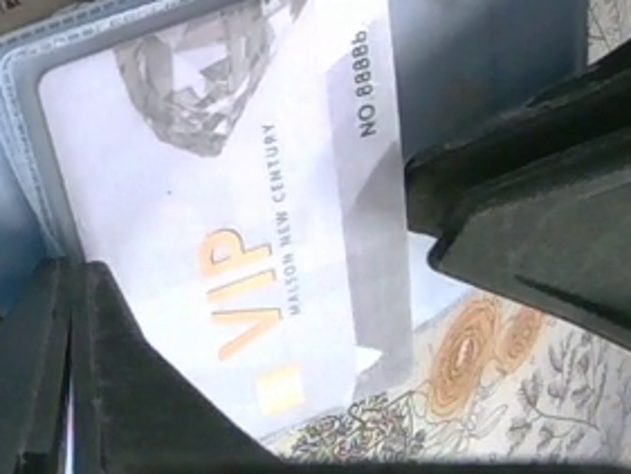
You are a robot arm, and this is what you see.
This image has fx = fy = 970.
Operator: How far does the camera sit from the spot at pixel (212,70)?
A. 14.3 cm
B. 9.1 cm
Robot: A
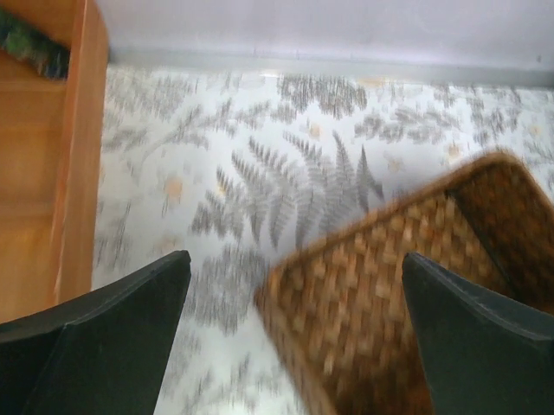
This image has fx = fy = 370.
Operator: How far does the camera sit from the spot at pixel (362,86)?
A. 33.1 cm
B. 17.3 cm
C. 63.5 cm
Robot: A
